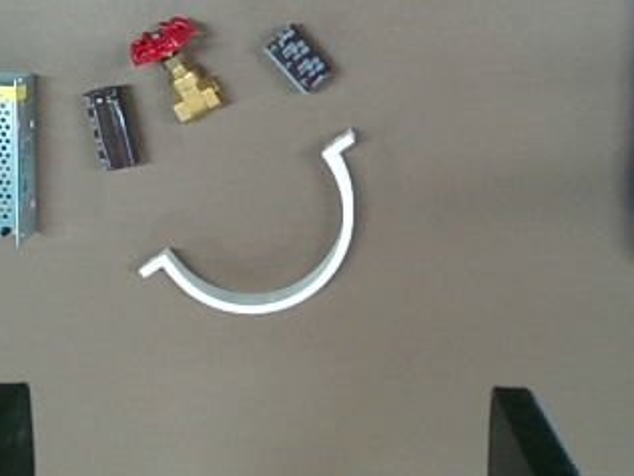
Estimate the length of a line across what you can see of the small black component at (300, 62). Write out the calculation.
Actual span: about 5.1 cm
Edge pixels: (277, 34), (320, 86)
Span in the image = sqrt((320 - 277)^2 + (86 - 34)^2) = 67 px
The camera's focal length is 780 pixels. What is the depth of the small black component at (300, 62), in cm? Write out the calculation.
Depth = focal length * actual span / span in the image = 780 * 5.1 / 67 = 59.4 cm
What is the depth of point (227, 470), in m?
0.67
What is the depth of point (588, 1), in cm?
58.4
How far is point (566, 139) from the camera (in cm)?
60.3
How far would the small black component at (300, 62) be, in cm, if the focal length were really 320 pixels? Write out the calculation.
Depth = focal length * actual span / span in the image = 320 * 5.1 / 67 = 24.4 cm
